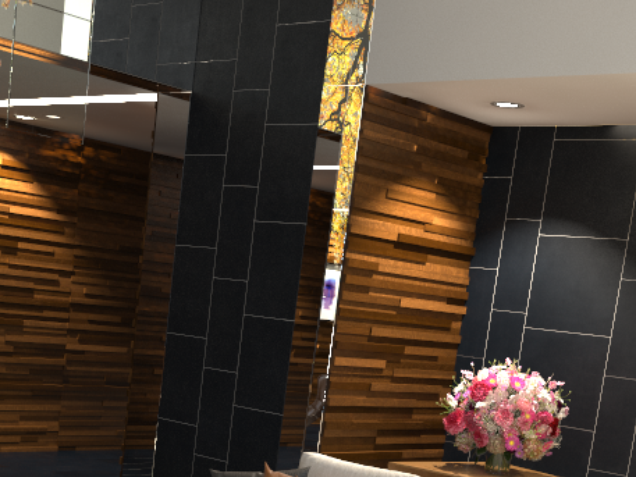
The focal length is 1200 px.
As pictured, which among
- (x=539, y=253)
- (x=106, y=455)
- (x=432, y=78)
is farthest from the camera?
(x=106, y=455)

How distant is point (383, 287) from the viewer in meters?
7.26

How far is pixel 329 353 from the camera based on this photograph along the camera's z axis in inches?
275

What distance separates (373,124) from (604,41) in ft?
4.68

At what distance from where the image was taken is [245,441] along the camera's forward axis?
24.0ft

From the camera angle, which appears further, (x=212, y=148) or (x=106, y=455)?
(x=106, y=455)

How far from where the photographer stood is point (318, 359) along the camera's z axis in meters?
7.03

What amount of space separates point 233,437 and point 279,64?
2.21 m

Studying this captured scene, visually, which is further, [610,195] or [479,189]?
[479,189]

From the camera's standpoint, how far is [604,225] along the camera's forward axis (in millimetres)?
7446

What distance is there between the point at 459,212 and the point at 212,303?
5.40ft

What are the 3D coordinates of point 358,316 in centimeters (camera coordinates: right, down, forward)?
(24, 45, 712)

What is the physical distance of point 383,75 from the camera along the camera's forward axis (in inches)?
275

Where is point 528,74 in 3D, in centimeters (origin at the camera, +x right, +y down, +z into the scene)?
(103, -77, 641)

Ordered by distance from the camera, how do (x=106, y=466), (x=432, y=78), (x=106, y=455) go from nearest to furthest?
(x=432, y=78) < (x=106, y=466) < (x=106, y=455)

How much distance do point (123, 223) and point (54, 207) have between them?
0.82 m

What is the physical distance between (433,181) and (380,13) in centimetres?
109

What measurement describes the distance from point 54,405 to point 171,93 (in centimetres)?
392

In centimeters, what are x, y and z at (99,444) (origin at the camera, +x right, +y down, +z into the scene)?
(-207, 190, 1120)

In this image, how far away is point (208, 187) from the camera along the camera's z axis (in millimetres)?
7744

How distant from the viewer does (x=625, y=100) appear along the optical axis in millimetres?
6741

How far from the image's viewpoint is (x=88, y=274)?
11.1m

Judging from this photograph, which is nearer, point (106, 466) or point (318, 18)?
point (318, 18)
